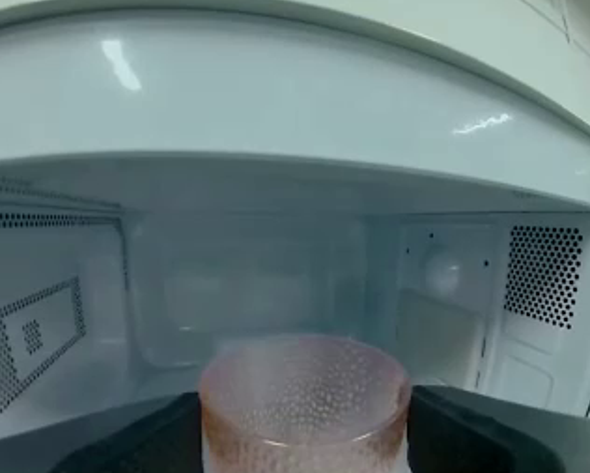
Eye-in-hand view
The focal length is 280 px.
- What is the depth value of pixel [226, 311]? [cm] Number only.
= 32.0
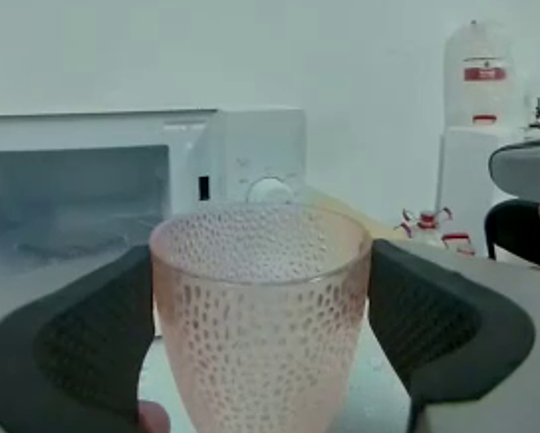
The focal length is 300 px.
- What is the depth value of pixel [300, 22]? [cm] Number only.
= 85.2
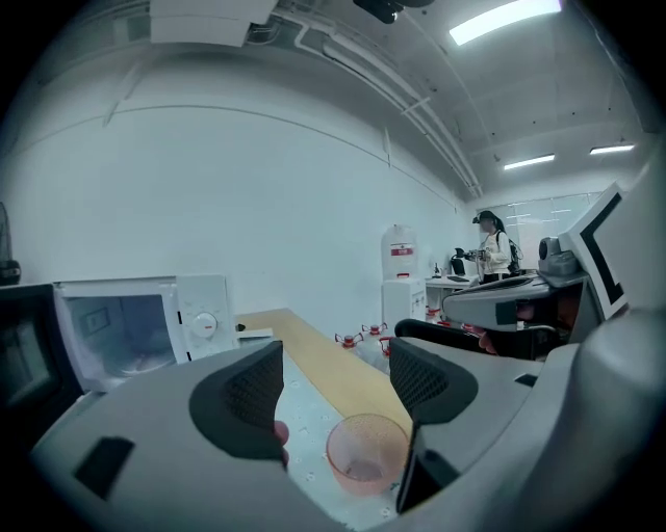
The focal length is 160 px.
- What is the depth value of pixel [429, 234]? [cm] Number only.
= 205.1
